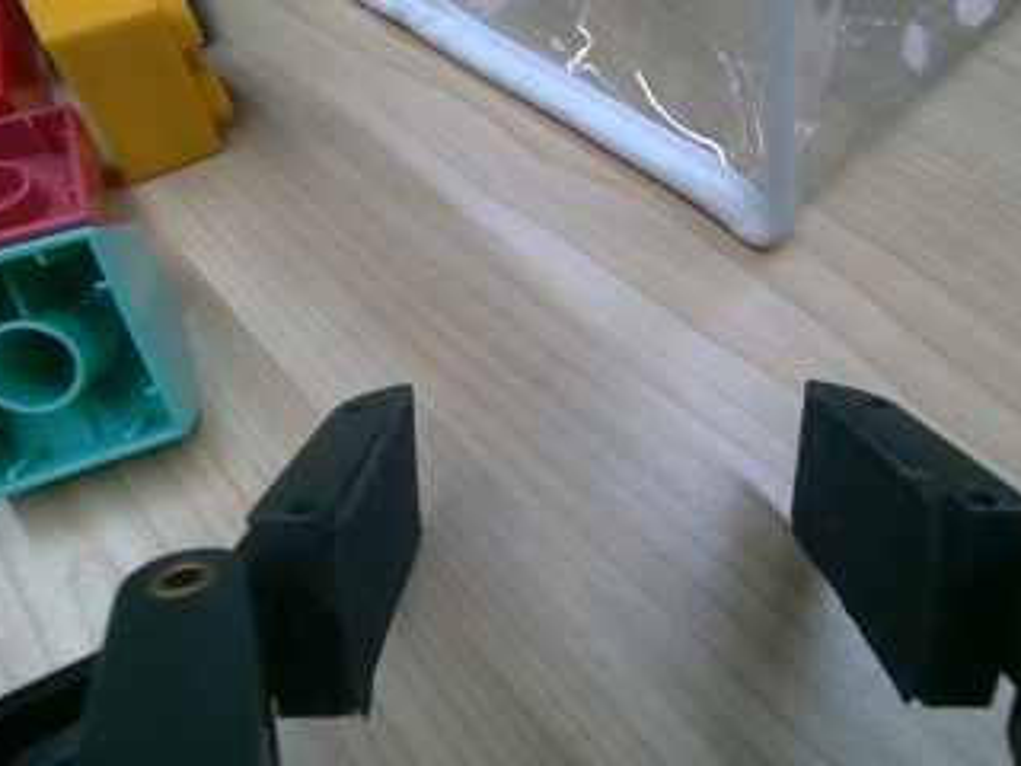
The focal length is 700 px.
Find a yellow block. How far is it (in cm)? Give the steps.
Location: (122, 43)
Edges: (79, 95), (199, 44)
Apparent span = sqrt((199 - 79)^2 + (95 - 44)^2) = 130 px
Physical span ≈ 2.3 cm
Distance from the camera = focal length * physical span / apparent span = 700 * 2.3 / 130 = 12.4 cm
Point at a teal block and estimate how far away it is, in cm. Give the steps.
Location: (33, 352)
Edges: (4, 251), (62, 477)
Apparent span = sqrt((62 - 4)^2 + (477 - 251)^2) = 233 px
Physical span ≈ 3.2 cm
Distance from the camera = focal length * physical span / apparent span = 700 * 3.2 / 233 = 9.6 cm
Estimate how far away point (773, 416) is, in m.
0.119
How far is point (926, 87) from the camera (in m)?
0.163
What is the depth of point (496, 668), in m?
0.097
